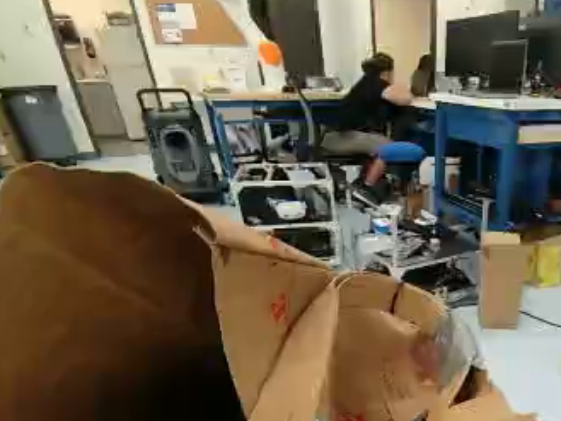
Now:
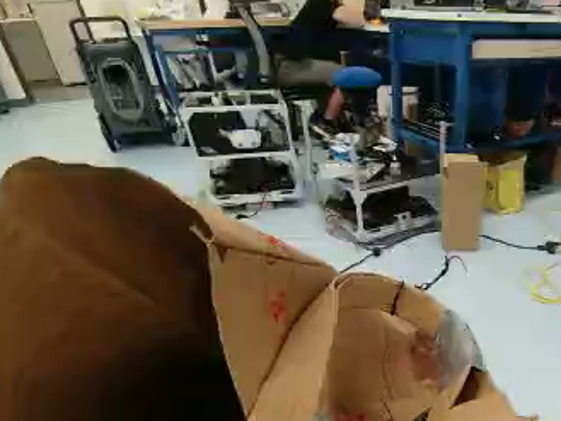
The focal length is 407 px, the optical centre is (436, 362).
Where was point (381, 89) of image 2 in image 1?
[424, 161]
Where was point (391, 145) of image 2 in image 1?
[431, 219]
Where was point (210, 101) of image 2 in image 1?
[261, 172]
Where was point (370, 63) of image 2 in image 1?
[415, 138]
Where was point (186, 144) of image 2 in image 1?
[234, 206]
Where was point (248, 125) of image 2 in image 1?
[294, 195]
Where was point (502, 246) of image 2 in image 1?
[542, 324]
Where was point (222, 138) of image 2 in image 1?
[269, 209]
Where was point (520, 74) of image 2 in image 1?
out of view
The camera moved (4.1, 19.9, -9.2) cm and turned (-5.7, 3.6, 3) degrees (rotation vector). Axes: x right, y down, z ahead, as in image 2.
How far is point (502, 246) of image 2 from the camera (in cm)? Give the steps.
Same point in image 1: (542, 324)
Lens distortion: small
Without the rotation = (542, 324) rotated by (5.7, -3.6, -3) degrees = (513, 279)
Parallax in y = 279 - 246 = 33 px
Pixels from centre = 279 - 362 = -83 px
Depth = (focal length * move down - pixels from centre * move ahead) / parallax = (407 * 19.9 - (-83) * (-9.2)) / 33 = (8099.3 - 763.6) / 33 = 7335.7 / 33 = 222.3 cm
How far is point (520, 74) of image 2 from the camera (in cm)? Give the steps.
Same point in image 1: out of view, so can't triangulate
Depth by eye ≈ 224.3 cm
